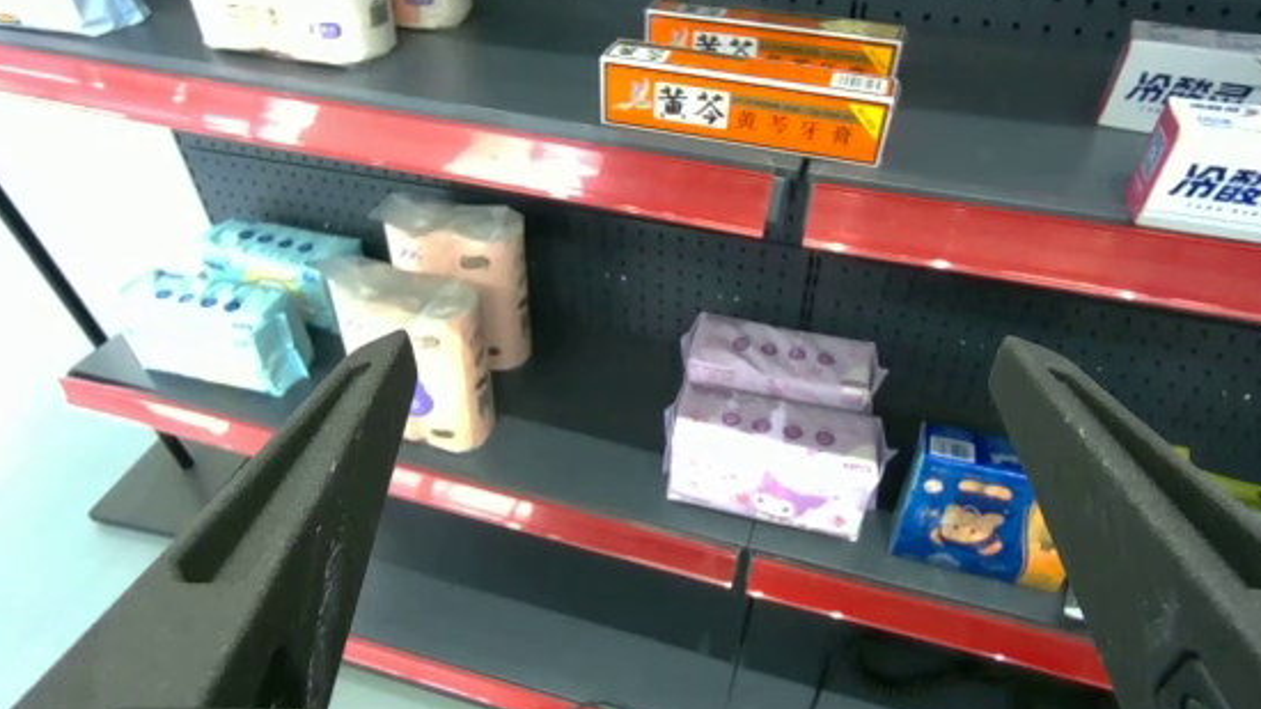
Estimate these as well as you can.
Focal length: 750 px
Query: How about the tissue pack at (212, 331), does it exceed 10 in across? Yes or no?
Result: No.
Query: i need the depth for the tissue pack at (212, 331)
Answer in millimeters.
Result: 774 mm.
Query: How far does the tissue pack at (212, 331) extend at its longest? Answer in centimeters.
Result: 19.8 cm.
